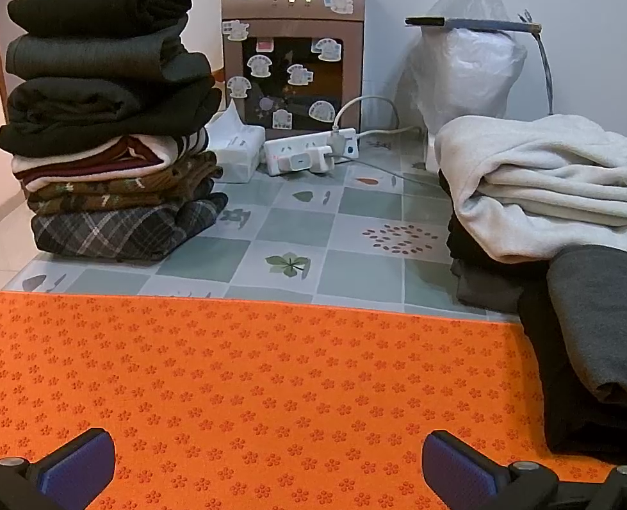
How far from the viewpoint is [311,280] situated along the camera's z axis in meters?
0.539

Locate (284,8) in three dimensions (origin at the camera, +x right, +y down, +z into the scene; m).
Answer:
(-0.045, -0.461, 0.801)

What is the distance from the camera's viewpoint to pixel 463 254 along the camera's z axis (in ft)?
1.660

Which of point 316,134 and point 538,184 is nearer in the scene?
point 538,184

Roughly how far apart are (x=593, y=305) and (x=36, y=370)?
510mm

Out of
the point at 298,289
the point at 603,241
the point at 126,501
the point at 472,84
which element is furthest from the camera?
the point at 472,84

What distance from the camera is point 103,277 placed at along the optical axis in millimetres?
534

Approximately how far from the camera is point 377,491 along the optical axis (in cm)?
30.9

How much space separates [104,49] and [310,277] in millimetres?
348

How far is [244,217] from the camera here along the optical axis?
0.670 meters

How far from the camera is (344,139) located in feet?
2.784

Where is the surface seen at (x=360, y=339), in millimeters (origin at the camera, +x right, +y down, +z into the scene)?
(45, 80, 453)

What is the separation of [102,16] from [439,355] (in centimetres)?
48.7

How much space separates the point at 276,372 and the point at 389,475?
0.139 metres

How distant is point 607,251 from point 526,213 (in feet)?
0.316

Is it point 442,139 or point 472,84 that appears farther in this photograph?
point 472,84

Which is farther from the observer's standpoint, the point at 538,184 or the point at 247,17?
the point at 247,17

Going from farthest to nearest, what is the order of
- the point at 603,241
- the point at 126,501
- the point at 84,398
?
the point at 603,241 > the point at 84,398 > the point at 126,501

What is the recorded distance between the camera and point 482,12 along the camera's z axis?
0.836m

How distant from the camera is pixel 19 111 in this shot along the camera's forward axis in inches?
18.98

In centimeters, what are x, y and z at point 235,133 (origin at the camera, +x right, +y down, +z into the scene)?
(-13.1, -21.1, 79.6)

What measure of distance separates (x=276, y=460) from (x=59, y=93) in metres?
0.446

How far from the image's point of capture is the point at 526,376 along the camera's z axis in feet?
1.361
